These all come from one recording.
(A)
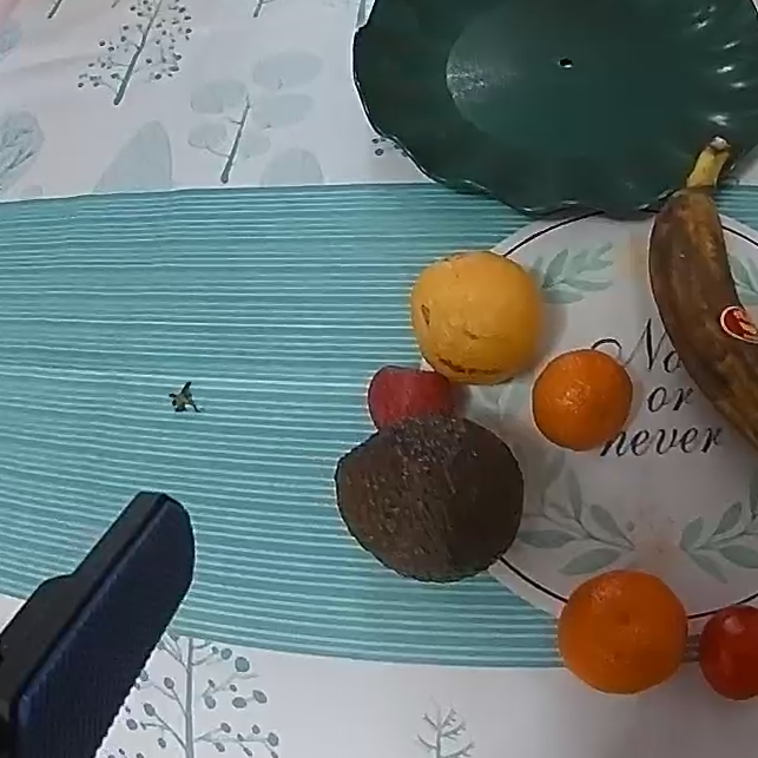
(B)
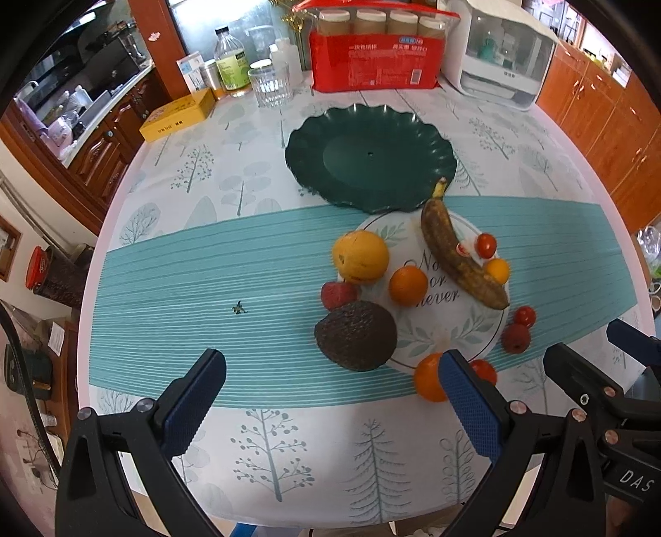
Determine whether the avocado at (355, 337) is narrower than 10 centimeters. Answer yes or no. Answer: Yes.
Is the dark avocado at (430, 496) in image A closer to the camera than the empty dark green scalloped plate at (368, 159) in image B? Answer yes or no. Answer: Yes.
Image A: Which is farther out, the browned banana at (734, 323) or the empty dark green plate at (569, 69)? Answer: empty dark green plate
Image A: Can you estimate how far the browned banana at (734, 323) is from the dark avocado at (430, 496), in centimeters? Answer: 13.9
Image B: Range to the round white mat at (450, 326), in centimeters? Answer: 23.7
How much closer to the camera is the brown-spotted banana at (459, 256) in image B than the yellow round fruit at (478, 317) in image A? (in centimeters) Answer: 4.2
